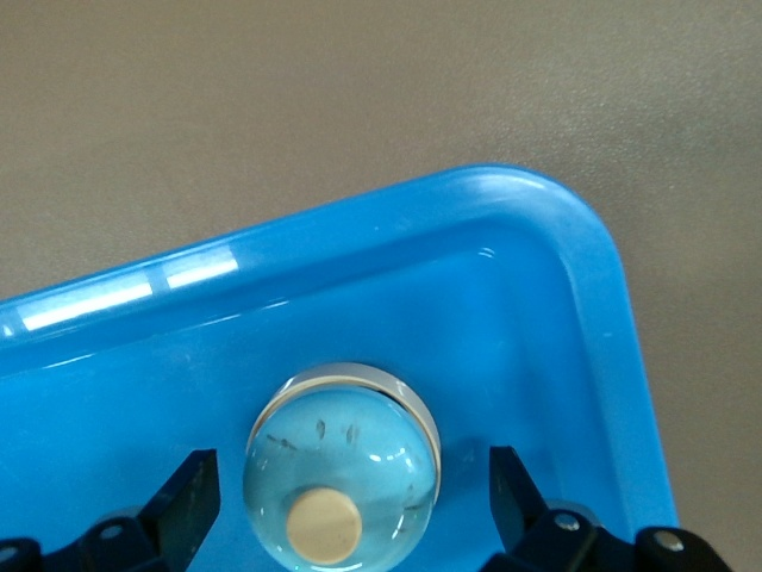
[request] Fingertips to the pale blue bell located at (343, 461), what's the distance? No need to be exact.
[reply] 4 cm
